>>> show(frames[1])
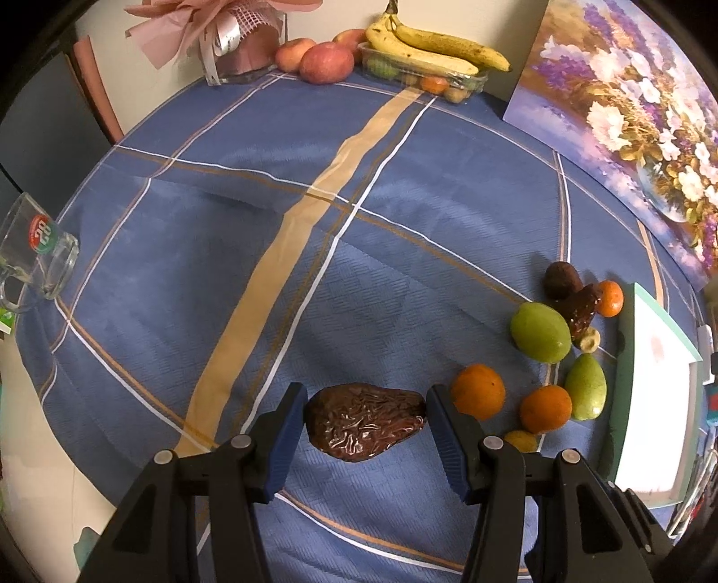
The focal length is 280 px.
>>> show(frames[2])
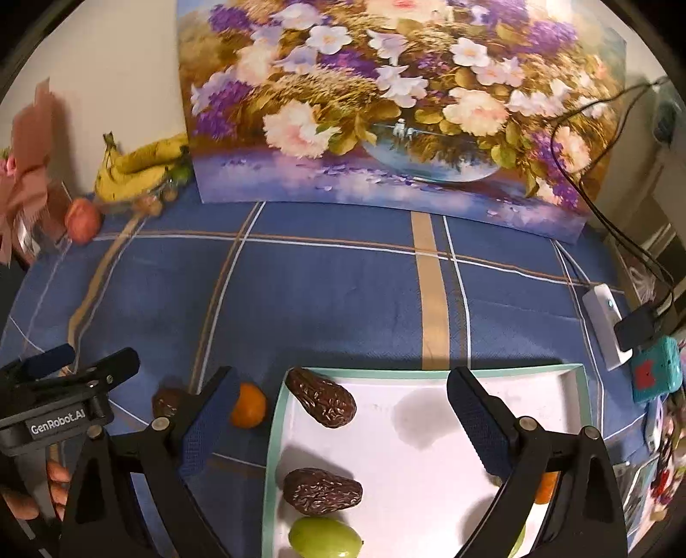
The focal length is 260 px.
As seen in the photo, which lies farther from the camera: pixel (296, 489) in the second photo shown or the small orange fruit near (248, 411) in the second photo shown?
small orange fruit near (248, 411) in the second photo shown
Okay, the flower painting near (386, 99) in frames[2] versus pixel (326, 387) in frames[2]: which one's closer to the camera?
pixel (326, 387) in frames[2]
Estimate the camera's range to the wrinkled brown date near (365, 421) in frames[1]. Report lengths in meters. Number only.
0.10
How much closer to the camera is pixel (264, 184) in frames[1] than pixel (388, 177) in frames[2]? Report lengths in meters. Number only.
0.08
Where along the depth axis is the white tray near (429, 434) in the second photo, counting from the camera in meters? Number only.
0.18
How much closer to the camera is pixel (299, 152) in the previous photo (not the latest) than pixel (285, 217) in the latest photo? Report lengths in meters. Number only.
0.08
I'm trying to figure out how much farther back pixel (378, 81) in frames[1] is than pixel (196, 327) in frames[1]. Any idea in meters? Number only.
0.13
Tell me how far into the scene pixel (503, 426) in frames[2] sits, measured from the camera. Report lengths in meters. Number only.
0.06
